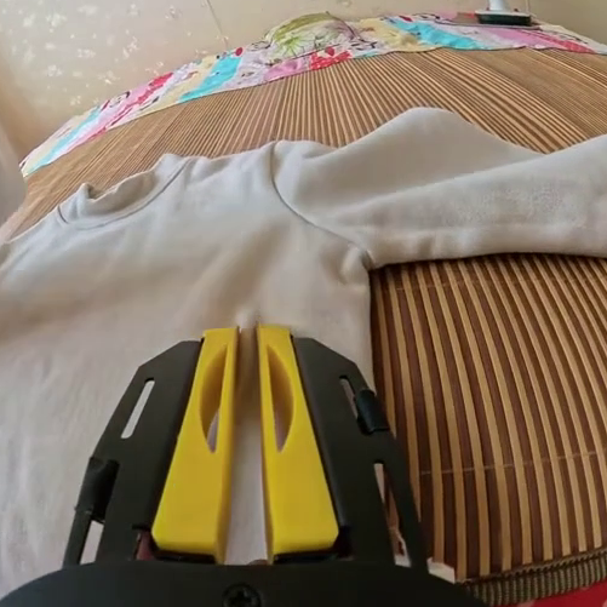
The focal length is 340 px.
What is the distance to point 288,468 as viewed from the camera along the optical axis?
2.79 inches

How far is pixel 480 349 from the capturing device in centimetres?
16.0

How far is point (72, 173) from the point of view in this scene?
0.602 metres

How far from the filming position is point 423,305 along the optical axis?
0.609 ft

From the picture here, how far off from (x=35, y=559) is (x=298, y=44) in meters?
1.274

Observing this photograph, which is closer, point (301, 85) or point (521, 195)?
point (521, 195)

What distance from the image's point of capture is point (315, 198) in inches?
9.46

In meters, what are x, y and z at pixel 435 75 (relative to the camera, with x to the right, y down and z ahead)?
(0.231, -0.375, 0.487)

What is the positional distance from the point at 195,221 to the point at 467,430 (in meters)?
0.250

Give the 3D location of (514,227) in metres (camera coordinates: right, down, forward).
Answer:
(0.126, -0.047, 0.185)

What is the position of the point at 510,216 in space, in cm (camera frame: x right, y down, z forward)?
(12.5, -5.3, 18.6)

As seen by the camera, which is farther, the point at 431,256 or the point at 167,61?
the point at 167,61

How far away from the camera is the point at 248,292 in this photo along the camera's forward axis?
0.203 m

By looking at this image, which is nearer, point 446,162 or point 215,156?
point 446,162

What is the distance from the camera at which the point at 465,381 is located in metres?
0.151

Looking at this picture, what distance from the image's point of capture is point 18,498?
13.4cm

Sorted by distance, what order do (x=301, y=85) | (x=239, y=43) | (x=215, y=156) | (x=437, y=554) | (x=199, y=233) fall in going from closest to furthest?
(x=437, y=554)
(x=199, y=233)
(x=215, y=156)
(x=301, y=85)
(x=239, y=43)

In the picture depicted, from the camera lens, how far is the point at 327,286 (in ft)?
0.617

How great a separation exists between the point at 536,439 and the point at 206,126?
619 millimetres

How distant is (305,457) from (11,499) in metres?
0.204

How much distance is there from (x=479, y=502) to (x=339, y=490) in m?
0.086

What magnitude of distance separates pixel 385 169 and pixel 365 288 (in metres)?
0.102

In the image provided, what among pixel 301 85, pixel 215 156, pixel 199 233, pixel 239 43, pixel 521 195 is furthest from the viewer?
pixel 239 43
